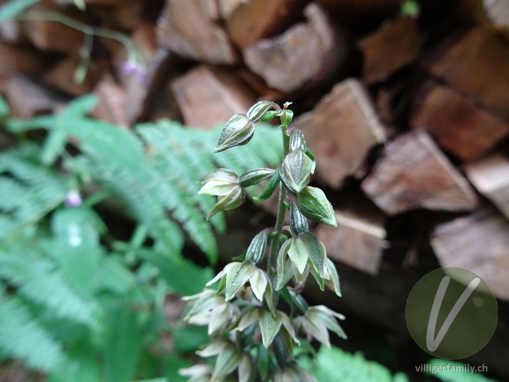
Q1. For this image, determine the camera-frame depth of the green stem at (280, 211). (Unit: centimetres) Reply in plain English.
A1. It's roughly 14.1 centimetres from the lens.

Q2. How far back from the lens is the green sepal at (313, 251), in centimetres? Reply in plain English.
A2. Approximately 12.5 centimetres.

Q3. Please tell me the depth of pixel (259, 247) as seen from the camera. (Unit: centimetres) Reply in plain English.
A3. Somewhere near 14.2 centimetres.

